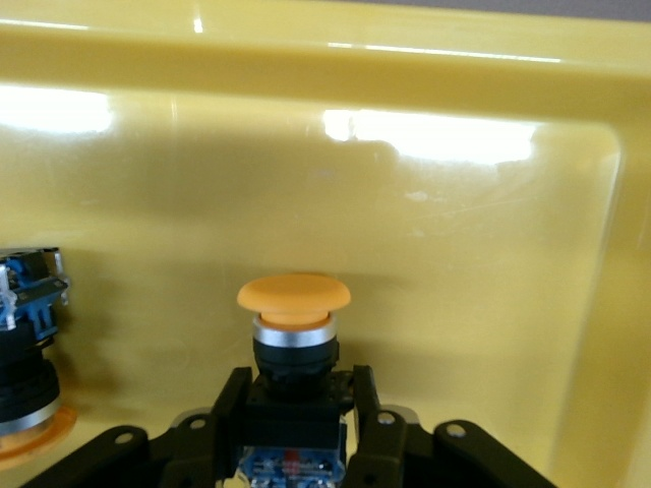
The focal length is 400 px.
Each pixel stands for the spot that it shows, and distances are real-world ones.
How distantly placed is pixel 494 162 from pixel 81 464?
0.159 m

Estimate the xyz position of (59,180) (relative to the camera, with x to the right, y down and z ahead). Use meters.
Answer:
(-0.106, -0.026, 0.154)

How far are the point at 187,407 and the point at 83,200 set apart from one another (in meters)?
0.098

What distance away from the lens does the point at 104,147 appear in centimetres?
15.1

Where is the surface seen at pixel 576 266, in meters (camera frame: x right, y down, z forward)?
(0.098, 0.008, 0.154)

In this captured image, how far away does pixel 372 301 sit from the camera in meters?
0.160

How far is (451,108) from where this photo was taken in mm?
141

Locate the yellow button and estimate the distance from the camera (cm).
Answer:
(294, 336), 12.8 cm

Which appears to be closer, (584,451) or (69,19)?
(69,19)

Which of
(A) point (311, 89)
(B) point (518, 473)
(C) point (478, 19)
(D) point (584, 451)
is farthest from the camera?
(D) point (584, 451)

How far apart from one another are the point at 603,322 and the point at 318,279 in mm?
112

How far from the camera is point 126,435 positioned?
10.9 centimetres

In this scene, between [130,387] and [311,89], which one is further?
[130,387]

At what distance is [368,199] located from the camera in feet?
0.496

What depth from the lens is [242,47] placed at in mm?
120

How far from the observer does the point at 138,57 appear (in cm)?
12.8

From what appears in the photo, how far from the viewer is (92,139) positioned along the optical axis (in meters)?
0.150
